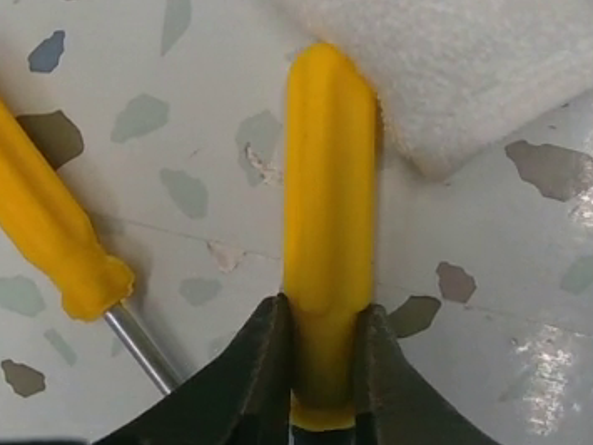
Q: Camera distance of the point at (498, 198)? In cm, please. Leave out the unit.
A: 14.2
Q: Is the point at (388, 425) nearer the camera than the point at (104, 57) is?
A: yes
Q: Distance from camera to the point at (378, 76): does it exceed 20 cm?
A: no
